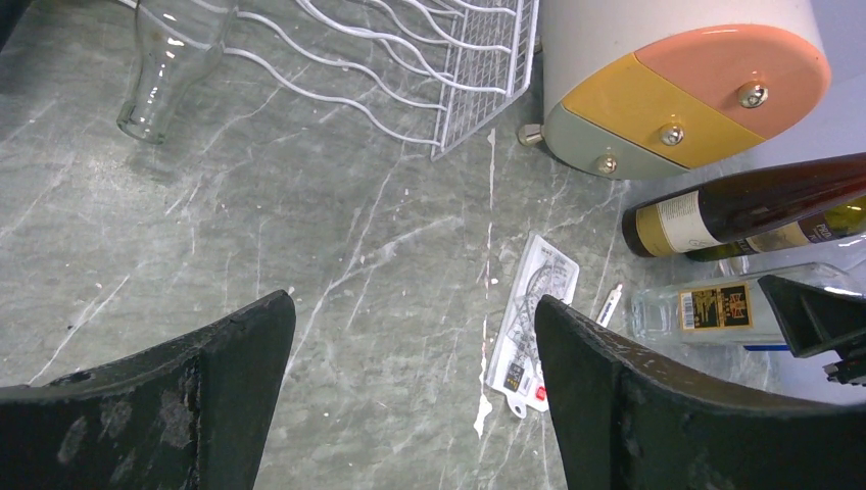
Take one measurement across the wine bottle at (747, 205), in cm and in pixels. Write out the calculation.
Actual size ~ 6.6 cm
Edge pixels: (739, 174), (754, 233)
Size in pixels = sqrt((754 - 739)**2 + (233 - 174)**2) = 61 px
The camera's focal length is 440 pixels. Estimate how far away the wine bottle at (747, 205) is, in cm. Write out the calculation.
Distance from the camera = focal length * actual size / size in pixels = 440 * 6.6 / 61 = 47.6 cm
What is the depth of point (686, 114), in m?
0.42
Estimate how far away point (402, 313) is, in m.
0.40
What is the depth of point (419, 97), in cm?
45.7
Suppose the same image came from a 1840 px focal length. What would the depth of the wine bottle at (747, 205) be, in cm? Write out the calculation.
Distance from the camera = focal length * actual size / size in pixels = 1840 * 6.6 / 61 = 199.1 cm
